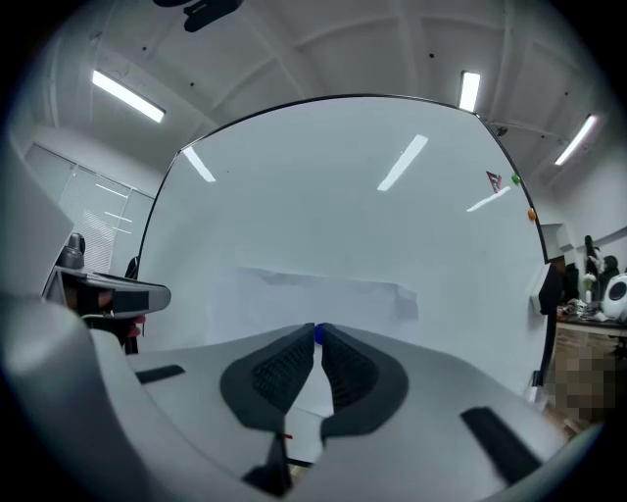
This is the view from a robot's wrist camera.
Q: Of the spot at pixel (x=215, y=276) and the paper near (x=323, y=293), which is a longer way from the camera?
A: spot at pixel (x=215, y=276)
Q: Quick sanity check: the spot at pixel (x=444, y=333) more than 8 cm out from the camera? True or false?
A: True.
Q: I want to know how far the spot at pixel (x=446, y=225) is from the camera. Use cm. Just the number.
A: 18.9
Q: camera distance: the spot at pixel (x=363, y=319) less than the spot at pixel (x=371, y=165)? True or false?
A: True.
Q: How far would I have to move to get from the paper near (x=323, y=293) to the spot at pixel (x=363, y=319) in a straight line? Use cm. Just the number.
A: 6.4
Q: depth of the spot at pixel (x=430, y=335)
Use cm. Just the number.
A: 15.6
Q: For the log: distance between the spot at pixel (x=430, y=335) and the spot at pixel (x=215, y=276)? Use cm. Just the number.
A: 36.6
Q: Depth reading at the spot at pixel (x=384, y=325)? Use cm. Just the number.
A: 17.4
